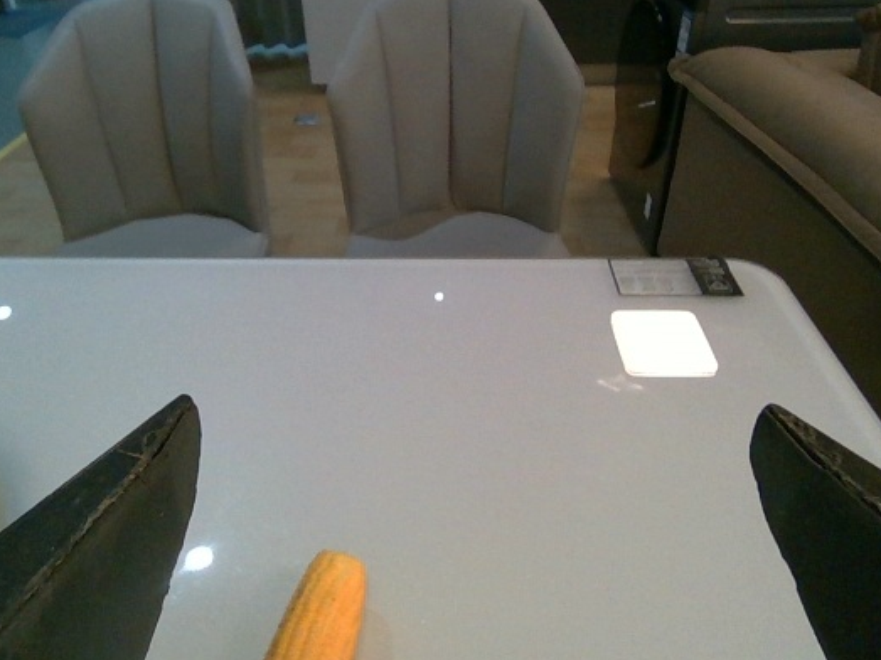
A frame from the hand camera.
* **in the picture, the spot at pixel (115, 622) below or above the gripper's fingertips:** below
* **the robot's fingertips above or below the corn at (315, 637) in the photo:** above
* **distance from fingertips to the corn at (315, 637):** 32.6 centimeters
